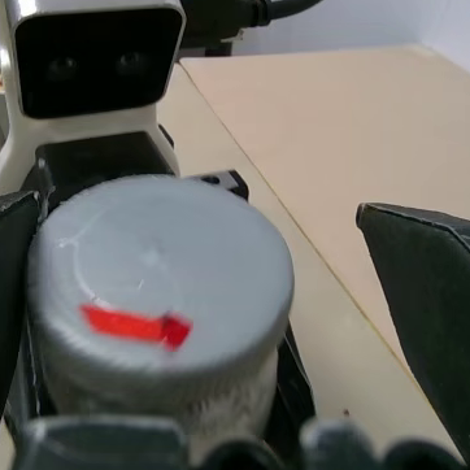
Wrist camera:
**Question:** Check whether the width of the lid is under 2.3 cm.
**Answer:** No

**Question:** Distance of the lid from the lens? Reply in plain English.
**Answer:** The range from the camera to the lid is 8.4 cm.

